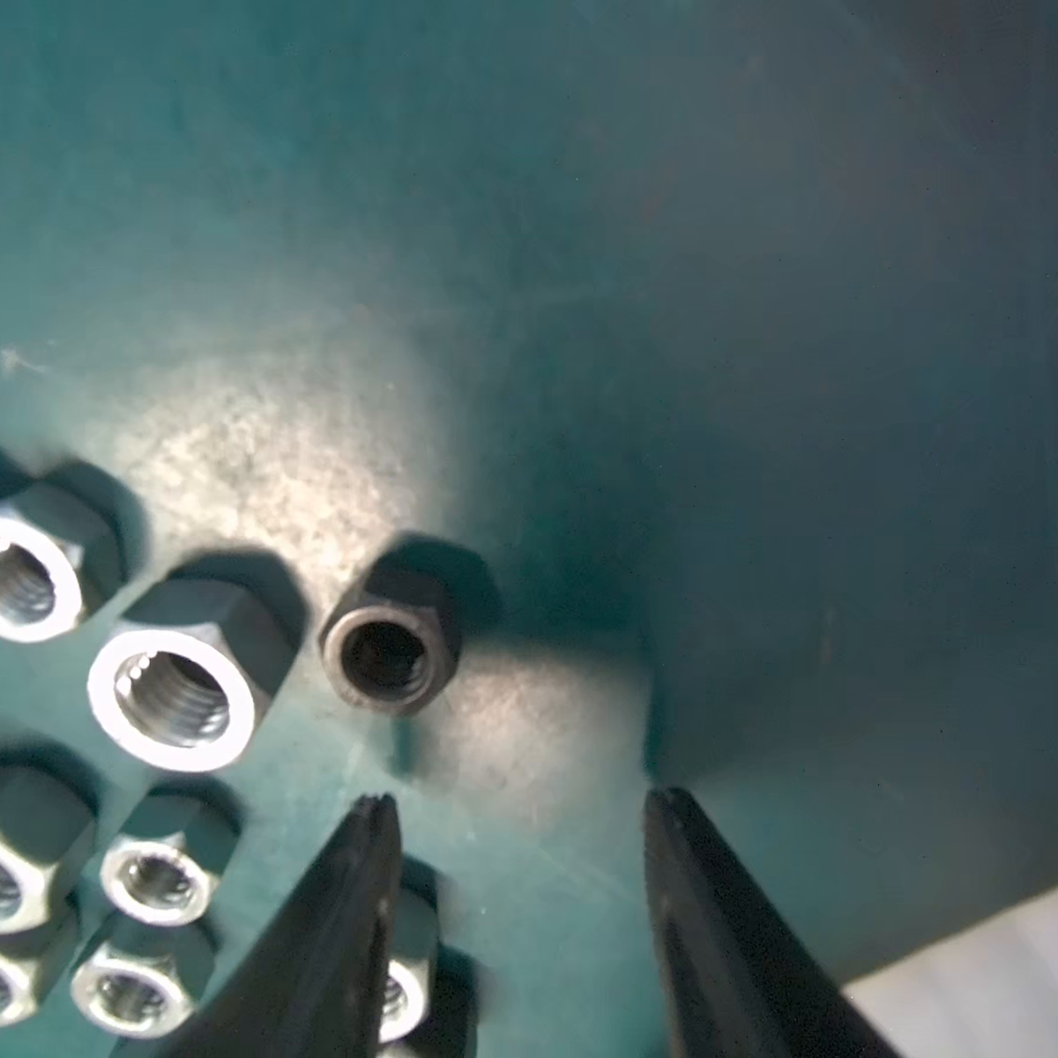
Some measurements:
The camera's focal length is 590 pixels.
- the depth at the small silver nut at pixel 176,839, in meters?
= 0.099
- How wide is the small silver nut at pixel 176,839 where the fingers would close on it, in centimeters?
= 1.9
